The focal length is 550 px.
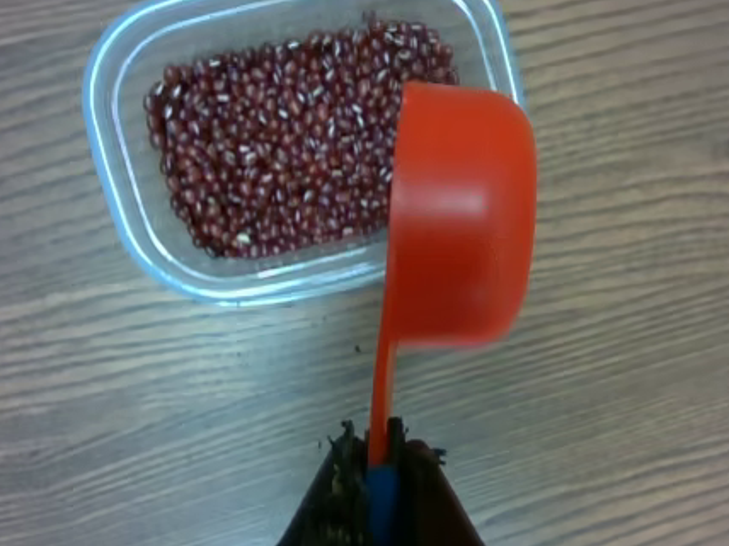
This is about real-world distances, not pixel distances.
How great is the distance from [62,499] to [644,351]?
12.30 inches

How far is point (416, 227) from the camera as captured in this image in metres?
0.102

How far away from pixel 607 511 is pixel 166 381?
24.8 cm

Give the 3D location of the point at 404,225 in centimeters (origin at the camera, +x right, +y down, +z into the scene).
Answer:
(0.8, -0.9, 10.2)

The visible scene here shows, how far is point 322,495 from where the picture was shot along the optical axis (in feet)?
0.236

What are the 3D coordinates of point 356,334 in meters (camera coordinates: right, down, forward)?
(-0.003, 0.031, 0.285)

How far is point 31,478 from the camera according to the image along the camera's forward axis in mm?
282

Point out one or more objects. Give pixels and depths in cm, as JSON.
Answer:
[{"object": "red scoop", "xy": [455, 216], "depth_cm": 10.2}]

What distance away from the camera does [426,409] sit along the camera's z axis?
0.291 metres

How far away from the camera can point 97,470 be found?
11.16 inches

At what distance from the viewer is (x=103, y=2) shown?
0.265 metres

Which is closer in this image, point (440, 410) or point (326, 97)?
point (326, 97)

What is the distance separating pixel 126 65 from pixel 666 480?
337mm

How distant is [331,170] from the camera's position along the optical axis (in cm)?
25.2

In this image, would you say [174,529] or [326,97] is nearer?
[326,97]

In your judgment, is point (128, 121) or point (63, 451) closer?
point (128, 121)

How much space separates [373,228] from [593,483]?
7.44 inches

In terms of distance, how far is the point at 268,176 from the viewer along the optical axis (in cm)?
24.7
